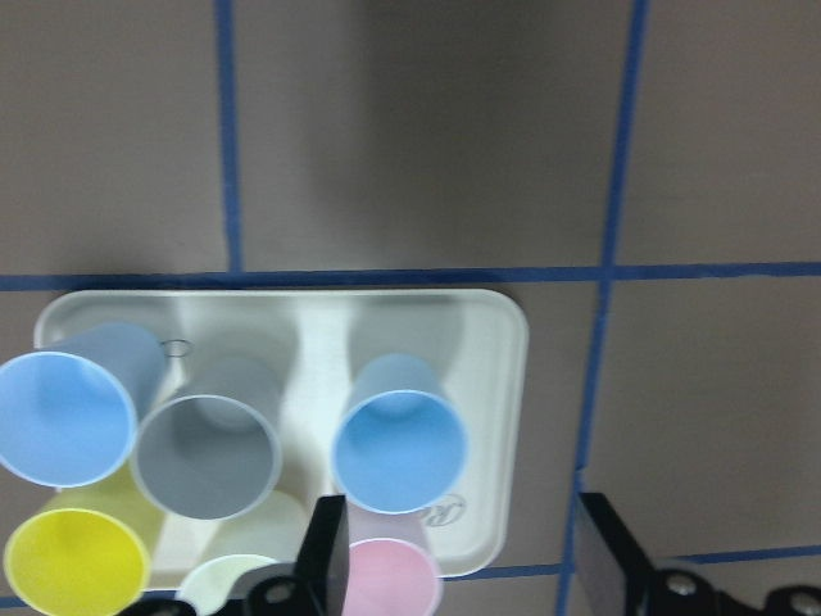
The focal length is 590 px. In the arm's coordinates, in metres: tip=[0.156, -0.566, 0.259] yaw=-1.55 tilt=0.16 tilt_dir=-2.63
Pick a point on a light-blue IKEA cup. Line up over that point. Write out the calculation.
Light-blue IKEA cup: pixel (75, 397)
Where the gripper would land: (404, 298)
Error right in the image: about -0.208 m
Error up in the image: about -0.044 m
Image right, in the arm's axes = (cos(yaw), sin(yaw)) = (cos(-1.55), sin(-1.55)) = (0.021, -1.000)
Image up, in the arm's axes = (-sin(yaw), cos(yaw)) = (1.000, 0.021)
Move = error right * image right + error up * image up = -0.208 * (0.021, -1.000) + (-0.044) * (1.000, 0.021) = (-0.048, 0.207) m
Target = tip + move = (0.156, -0.566) + (-0.048, 0.207) = (0.108, -0.359) m
Distance to move = sqrt((-0.048)^2 + 0.207^2) = 0.212 m
Lined up already (within 0.02 m)? 0.212 >= 0.02, so no
